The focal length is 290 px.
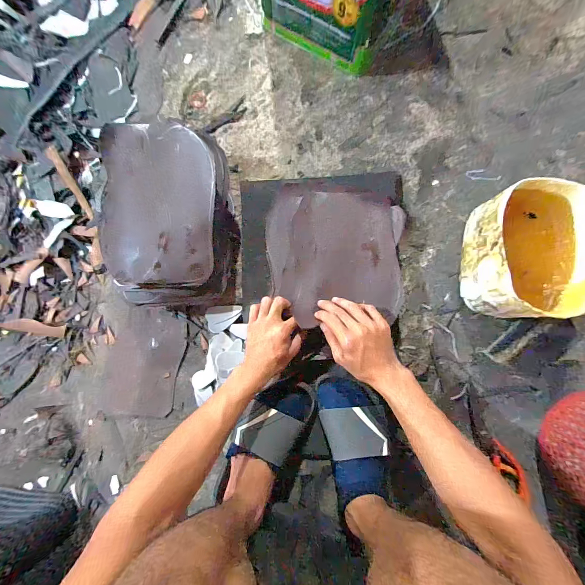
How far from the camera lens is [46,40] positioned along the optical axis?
0.584 metres

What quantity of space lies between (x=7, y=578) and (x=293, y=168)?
2.862 ft

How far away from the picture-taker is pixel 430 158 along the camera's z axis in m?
0.565

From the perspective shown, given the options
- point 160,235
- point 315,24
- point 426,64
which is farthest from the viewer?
point 426,64

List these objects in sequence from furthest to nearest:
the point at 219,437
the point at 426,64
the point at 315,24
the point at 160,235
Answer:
the point at 426,64
the point at 315,24
the point at 160,235
the point at 219,437

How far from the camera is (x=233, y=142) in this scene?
58.5 cm

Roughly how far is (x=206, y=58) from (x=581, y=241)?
0.727 meters

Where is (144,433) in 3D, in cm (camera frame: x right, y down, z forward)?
(-28.7, 27.4, 52.4)

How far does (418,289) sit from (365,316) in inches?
6.15

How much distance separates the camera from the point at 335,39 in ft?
1.728

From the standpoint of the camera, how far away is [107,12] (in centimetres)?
61.2

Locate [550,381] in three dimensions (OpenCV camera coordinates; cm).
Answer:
(43.7, 15.5, 51.0)

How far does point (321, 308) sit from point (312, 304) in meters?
0.017

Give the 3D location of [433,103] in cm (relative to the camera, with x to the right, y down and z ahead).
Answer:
(26.3, -35.6, 57.4)

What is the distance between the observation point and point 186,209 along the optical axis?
450mm

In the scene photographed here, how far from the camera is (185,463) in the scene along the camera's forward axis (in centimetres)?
32.9

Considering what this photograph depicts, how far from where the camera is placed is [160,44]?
0.582 meters

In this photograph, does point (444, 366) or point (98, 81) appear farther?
point (98, 81)

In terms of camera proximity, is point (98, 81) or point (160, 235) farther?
point (98, 81)

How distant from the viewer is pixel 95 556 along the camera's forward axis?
24.5 centimetres

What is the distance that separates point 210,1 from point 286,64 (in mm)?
201

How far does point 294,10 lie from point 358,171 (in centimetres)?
29.1

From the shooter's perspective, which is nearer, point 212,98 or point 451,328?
point 451,328
